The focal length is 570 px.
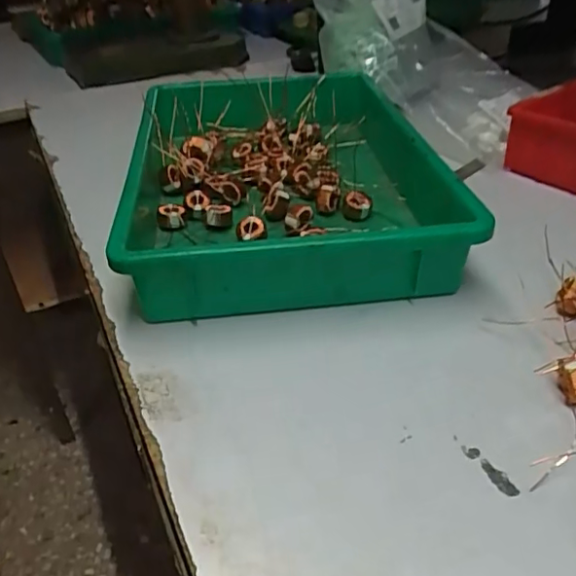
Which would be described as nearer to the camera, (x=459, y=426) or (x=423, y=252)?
(x=459, y=426)

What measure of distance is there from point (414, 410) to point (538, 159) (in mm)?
325

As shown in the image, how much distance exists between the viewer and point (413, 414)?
311 millimetres

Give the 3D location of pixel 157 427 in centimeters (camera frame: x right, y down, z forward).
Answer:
(-7.1, 7.6, 31.1)

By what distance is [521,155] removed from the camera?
0.533 m

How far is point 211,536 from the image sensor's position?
10.17 inches

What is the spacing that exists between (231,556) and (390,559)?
70 mm

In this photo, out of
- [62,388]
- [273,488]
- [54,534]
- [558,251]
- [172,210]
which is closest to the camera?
[273,488]

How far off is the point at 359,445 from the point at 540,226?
0.804 feet

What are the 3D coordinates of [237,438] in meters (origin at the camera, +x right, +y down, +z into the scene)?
(-0.027, 0.081, 0.308)

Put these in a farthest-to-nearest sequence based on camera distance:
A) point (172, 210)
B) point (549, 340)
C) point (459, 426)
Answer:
point (172, 210) > point (549, 340) > point (459, 426)

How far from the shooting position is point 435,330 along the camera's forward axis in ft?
1.229

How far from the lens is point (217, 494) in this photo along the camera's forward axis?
0.901 feet

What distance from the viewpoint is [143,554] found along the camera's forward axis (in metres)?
0.998

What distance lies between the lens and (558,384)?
32.3 centimetres

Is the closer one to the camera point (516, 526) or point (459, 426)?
point (516, 526)

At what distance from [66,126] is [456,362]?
0.959m

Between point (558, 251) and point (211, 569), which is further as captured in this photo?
point (558, 251)

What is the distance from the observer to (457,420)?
1.011 feet

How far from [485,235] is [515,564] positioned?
0.192m

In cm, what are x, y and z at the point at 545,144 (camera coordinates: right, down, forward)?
(23.0, -12.8, 50.9)

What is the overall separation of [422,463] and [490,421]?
4.7 centimetres

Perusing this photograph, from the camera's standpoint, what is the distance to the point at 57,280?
97.8 centimetres
